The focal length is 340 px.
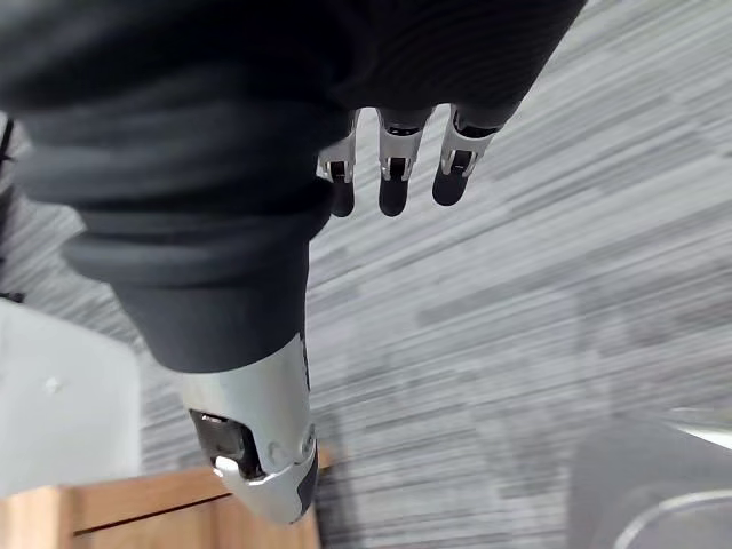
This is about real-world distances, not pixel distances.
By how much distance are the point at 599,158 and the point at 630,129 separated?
0.064 metres

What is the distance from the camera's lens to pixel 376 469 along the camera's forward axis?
22.91 inches

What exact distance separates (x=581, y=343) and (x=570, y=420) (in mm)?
108

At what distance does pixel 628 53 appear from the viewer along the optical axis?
0.599 meters

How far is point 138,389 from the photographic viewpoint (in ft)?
3.172

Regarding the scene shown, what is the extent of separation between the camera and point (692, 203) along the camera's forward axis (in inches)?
19.10

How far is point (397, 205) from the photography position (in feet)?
0.613

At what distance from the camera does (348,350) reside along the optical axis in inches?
26.76

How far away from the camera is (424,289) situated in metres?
0.641

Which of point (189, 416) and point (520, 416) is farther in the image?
point (189, 416)

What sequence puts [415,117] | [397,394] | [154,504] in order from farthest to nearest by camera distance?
[397,394], [154,504], [415,117]

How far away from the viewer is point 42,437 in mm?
725

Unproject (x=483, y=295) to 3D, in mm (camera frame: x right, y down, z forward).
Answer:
(216, 14, 583)

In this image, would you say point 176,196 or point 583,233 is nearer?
point 176,196

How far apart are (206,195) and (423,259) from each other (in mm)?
632

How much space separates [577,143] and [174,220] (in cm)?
71.5

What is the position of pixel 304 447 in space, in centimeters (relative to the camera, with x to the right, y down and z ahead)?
(-1.2, 3.8, 8.1)

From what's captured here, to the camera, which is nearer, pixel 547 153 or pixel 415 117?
pixel 415 117

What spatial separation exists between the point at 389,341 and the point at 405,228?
233 millimetres

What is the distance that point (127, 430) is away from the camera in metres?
0.896

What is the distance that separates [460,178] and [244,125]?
13.2 cm

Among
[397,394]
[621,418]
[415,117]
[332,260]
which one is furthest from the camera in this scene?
[332,260]

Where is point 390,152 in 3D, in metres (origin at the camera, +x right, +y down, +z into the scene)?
(0.015, -0.057, 0.146)
